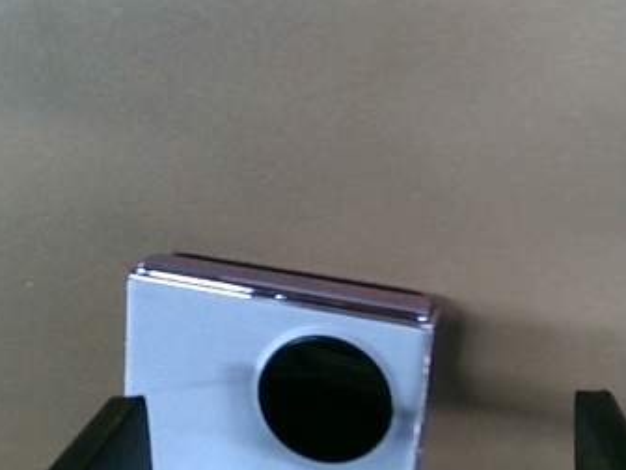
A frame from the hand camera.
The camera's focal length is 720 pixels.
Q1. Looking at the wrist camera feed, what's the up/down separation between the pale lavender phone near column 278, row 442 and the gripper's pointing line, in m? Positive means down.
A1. 0.009

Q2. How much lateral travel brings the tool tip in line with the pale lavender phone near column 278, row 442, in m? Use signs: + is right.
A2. -0.020

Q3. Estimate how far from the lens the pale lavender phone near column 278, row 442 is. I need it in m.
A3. 0.166

